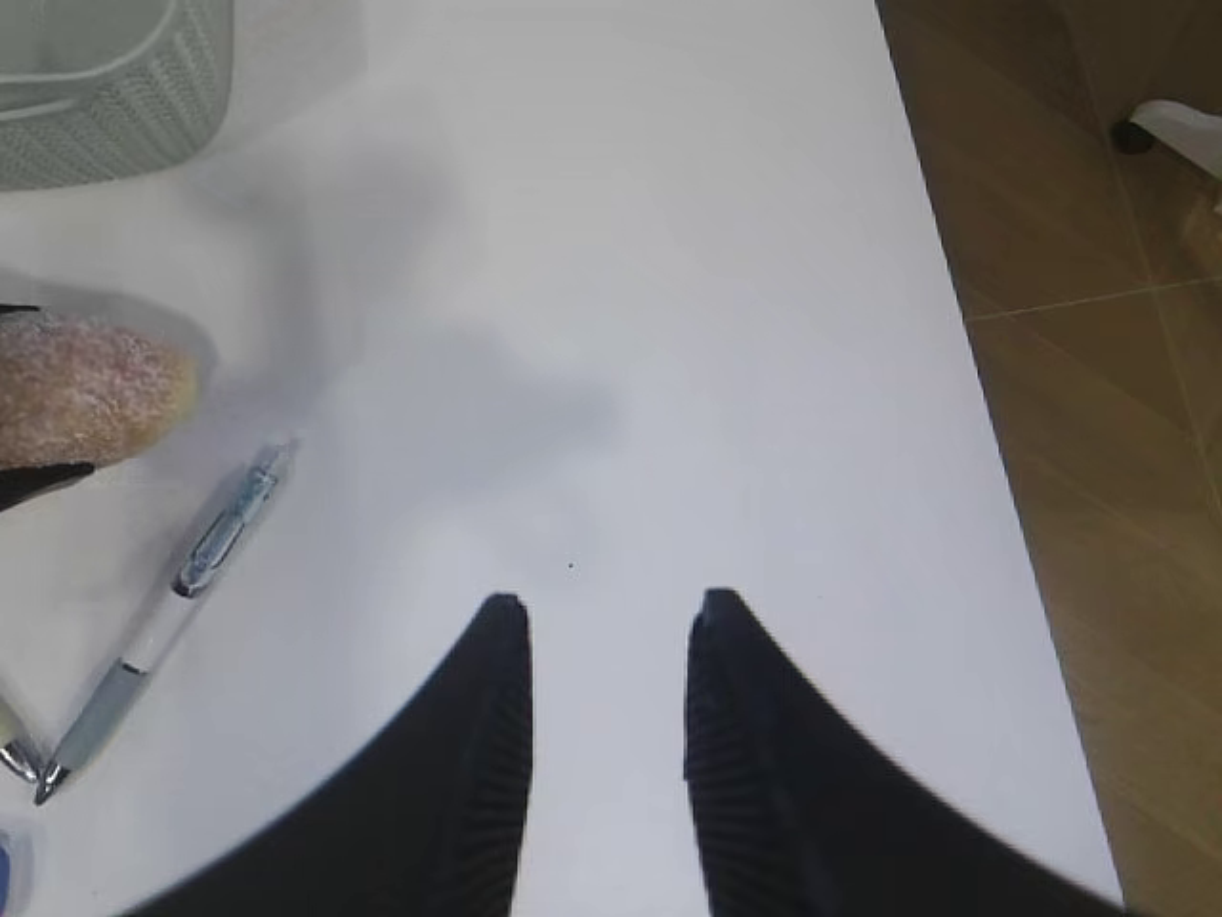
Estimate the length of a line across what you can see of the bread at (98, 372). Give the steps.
Real size ≈ 5.3 cm
Edge pixels: (98, 321), (98, 465)
Apparent size = 465 - 321 = 144 px
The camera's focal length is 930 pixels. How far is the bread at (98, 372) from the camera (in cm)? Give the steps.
Depth = focal length × real size / apparent size = 930 × 5.3 / 144 = 34.2 cm
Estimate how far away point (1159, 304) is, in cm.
123.8
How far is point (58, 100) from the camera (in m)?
0.311
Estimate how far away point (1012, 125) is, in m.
1.264
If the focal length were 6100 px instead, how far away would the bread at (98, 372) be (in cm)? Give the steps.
Depth = focal length × real size / apparent size = 6100 × 5.3 / 144 = 224.5 cm
